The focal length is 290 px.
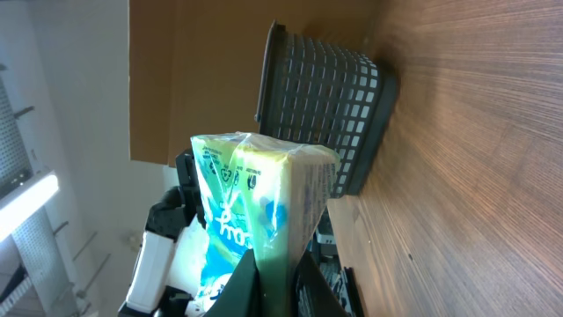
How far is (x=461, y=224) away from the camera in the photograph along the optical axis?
13.67 inches

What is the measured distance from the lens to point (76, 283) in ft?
9.59

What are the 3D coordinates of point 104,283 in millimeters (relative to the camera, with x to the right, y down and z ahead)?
(-1895, 1357, 3069)

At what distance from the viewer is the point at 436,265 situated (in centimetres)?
38.1

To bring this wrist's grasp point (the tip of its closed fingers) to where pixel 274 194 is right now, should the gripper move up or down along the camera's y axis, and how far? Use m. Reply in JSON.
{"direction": "up", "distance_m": 0.026}

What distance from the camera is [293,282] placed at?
0.251 feet

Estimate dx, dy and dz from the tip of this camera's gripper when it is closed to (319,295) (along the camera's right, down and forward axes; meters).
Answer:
(0.009, -0.004, -0.031)

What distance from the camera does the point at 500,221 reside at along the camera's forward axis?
0.958ft

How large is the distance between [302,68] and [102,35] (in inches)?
90.51

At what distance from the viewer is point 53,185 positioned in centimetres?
208.5

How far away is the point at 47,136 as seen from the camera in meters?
2.33

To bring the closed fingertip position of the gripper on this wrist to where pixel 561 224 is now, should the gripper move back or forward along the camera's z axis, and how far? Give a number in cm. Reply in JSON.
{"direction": "forward", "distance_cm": 14.0}

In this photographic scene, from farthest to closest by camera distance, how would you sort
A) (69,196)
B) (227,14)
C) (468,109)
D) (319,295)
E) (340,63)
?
1. (69,196)
2. (227,14)
3. (340,63)
4. (468,109)
5. (319,295)

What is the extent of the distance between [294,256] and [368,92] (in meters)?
0.57

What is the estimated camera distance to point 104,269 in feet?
9.86

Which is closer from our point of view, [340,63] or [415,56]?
[415,56]

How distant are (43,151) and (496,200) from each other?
9.643 ft

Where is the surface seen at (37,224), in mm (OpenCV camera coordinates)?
(-1991, 552, 2330)

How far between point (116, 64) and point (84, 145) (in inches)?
31.62

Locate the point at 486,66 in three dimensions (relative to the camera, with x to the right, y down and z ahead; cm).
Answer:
(25.3, -11.2, 34.5)

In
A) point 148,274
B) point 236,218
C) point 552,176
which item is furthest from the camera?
point 148,274

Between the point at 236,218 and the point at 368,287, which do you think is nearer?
the point at 236,218

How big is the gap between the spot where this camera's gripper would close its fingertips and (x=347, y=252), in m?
0.71

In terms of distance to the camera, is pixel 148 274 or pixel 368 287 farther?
pixel 368 287

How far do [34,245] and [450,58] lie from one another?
3065 mm

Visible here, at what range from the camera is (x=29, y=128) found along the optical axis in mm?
2159

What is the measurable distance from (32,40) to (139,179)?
4.358 ft
